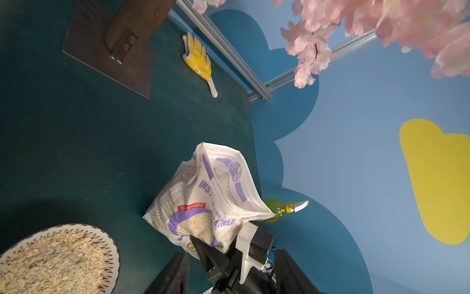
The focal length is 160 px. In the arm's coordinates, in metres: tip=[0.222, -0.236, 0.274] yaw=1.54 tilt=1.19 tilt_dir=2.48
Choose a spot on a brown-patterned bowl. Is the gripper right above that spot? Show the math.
Brown-patterned bowl: pixel (85, 230)
Going straight down, the gripper lands at: (92, 239)
Error right in the image ≈ -0.010 m
Error up in the image ≈ 0.011 m
Image right, in the arm's axes = (cos(yaw), sin(yaw)) = (cos(1.54), sin(1.54)) = (0.031, 1.000)
Image up, in the arm's axes = (-sin(yaw), cos(yaw)) = (-1.000, 0.031)
Move = error right × image right + error up × image up = -0.010 × (0.031, 1.000) + 0.011 × (-1.000, 0.031) = (-0.011, -0.010) m
Target = tip + move = (0.222, -0.236) + (-0.011, -0.010) = (0.211, -0.246) m
Length of the move = √((-0.011)² + (-0.010)²) = 0.015 m
Lined up (within 0.02 m)? 0.015 < 0.02, so yes
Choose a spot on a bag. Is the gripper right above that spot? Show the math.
Bag: pixel (209, 199)
Going straight down, the gripper lands at: (92, 239)
Error right in the image ≈ 0.081 m
Error up in the image ≈ 0.046 m
Image right, in the arm's axes = (cos(yaw), sin(yaw)) = (cos(1.54), sin(1.54)) = (0.031, 1.000)
Image up, in the arm's axes = (-sin(yaw), cos(yaw)) = (-1.000, 0.031)
Move = error right × image right + error up × image up = 0.081 × (0.031, 1.000) + 0.046 × (-1.000, 0.031) = (-0.043, 0.082) m
Target = tip + move = (0.222, -0.236) + (-0.043, 0.082) = (0.179, -0.154) m
Length of the move = √((-0.043)² + 0.082²) = 0.093 m
Lined up (within 0.02 m)? 0.093 ≥ 0.02, so no
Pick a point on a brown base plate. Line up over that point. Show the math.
Brown base plate: pixel (85, 47)
Going straight down, the gripper lands at: (92, 239)
Error right in the image ≈ -0.068 m
Error up in the image ≈ 0.280 m
Image right, in the arm's axes = (cos(yaw), sin(yaw)) = (cos(1.54), sin(1.54)) = (0.031, 1.000)
Image up, in the arm's axes = (-sin(yaw), cos(yaw)) = (-1.000, 0.031)
Move = error right × image right + error up × image up = -0.068 × (0.031, 1.000) + 0.280 × (-1.000, 0.031) = (-0.282, -0.059) m
Target = tip + move = (0.222, -0.236) + (-0.282, -0.059) = (-0.060, -0.295) m
Length of the move = √((-0.282)² + (-0.059)²) = 0.288 m
Lined up to begin with (within 0.02 m)? 0.288 ≥ 0.02, so no
